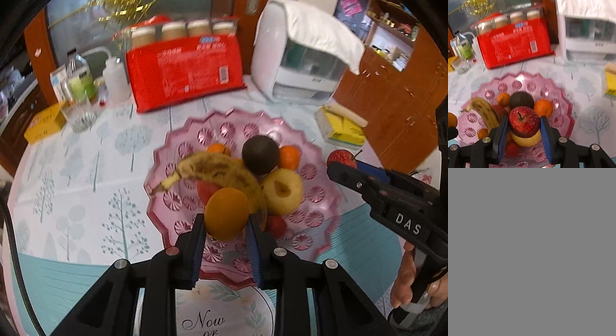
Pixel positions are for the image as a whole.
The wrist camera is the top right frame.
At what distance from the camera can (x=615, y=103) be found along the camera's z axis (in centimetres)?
26.6

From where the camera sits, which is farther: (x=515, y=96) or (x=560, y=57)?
(x=560, y=57)

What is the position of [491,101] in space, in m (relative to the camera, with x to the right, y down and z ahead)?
(-0.116, 0.051, 0.306)

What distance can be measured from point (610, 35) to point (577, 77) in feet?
0.65

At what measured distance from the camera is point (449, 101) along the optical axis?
377 mm

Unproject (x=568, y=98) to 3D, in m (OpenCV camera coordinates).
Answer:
(0.108, 0.041, 0.311)

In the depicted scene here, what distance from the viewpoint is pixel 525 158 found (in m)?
0.19

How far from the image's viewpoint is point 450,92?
411 millimetres

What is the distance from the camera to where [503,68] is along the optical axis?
457 mm

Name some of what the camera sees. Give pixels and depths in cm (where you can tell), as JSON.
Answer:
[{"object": "orange fruit", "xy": [448, 120], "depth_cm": 12.8}, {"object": "red apple", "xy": [524, 122], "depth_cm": 9.9}, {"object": "spotted banana", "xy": [485, 112], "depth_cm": 19.9}, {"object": "yellow apple", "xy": [527, 140]}, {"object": "dark round fruit", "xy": [522, 100], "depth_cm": 23.2}, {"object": "cloth", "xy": [595, 2]}]

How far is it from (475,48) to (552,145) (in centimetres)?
56.4

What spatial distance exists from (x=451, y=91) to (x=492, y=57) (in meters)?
0.26

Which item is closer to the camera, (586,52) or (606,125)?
(606,125)

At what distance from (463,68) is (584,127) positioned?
1.898 feet

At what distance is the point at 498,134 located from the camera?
7.7 centimetres

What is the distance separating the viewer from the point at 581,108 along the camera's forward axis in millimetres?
281

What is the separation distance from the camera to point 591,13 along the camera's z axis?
22.7 centimetres

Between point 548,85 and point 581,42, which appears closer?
point 548,85
